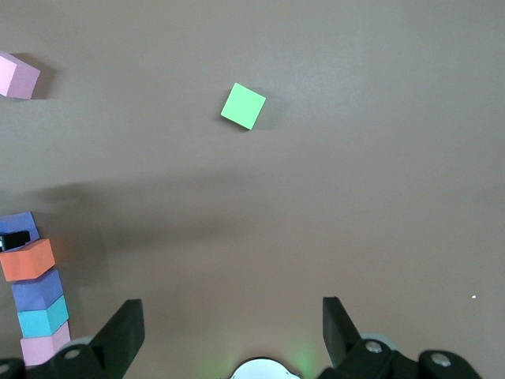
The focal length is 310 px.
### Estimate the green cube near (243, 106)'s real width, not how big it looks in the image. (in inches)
2.4 in

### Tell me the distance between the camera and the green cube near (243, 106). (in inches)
21.1 in

